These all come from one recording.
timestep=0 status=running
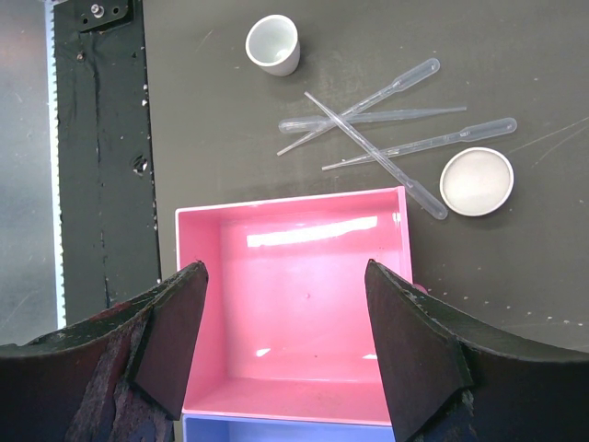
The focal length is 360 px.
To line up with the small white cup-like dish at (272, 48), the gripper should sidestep left.
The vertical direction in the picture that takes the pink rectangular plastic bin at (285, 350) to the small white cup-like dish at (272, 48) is up.
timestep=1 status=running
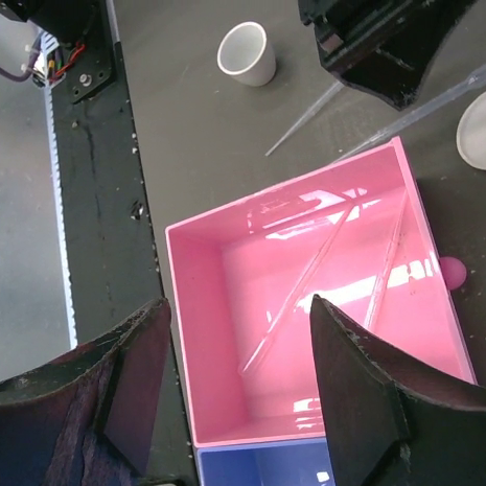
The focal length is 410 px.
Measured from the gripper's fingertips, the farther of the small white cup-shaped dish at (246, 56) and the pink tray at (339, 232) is the small white cup-shaped dish.
